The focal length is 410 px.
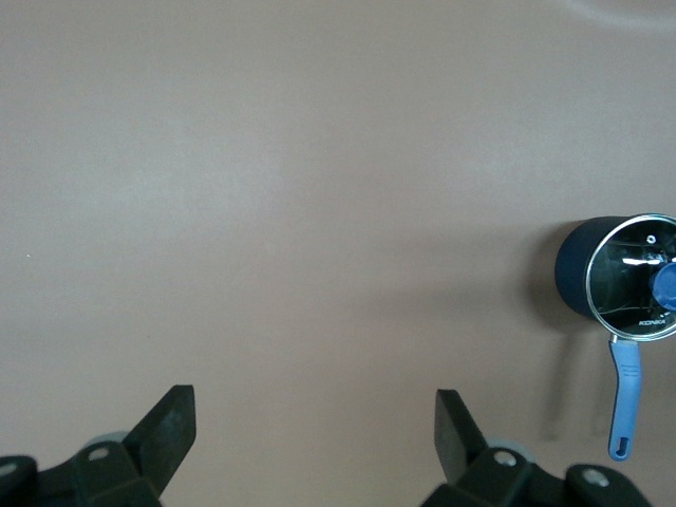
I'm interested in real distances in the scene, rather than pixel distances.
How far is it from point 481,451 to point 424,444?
0.595 metres

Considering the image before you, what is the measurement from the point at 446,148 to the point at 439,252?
154mm

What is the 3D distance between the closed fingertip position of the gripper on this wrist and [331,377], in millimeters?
484

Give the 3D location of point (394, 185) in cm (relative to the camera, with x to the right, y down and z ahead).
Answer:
(7.8, -10.7, 60.3)

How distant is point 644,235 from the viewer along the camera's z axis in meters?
0.574

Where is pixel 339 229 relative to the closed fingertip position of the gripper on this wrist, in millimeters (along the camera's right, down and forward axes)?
(8, -104, 442)

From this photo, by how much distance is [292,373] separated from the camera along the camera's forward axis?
62.9cm

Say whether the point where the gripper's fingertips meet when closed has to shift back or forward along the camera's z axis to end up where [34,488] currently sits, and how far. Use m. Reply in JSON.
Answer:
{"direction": "back", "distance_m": 0.067}

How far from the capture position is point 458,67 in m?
0.588

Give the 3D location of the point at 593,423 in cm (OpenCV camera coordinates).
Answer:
(40.8, 26.7, 65.7)

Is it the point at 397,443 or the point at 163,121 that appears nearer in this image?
the point at 163,121

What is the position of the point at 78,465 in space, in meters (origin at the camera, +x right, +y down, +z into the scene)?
(-0.065, 0.051, 0.101)

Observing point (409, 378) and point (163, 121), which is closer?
point (163, 121)

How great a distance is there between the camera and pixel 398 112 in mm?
592

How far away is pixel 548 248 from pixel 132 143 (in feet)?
2.084

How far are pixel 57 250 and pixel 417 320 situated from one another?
0.545m

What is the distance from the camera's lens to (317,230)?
1.986 ft

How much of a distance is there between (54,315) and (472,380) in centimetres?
64.5

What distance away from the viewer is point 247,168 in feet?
1.944

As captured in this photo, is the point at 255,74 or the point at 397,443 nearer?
the point at 255,74

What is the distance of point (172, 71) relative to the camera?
0.574m

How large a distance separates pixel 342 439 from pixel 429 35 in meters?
0.621

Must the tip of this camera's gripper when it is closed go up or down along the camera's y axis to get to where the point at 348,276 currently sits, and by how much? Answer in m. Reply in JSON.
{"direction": "up", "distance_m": 0.035}

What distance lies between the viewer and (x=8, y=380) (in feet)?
2.016

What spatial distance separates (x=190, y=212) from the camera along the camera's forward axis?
0.597m
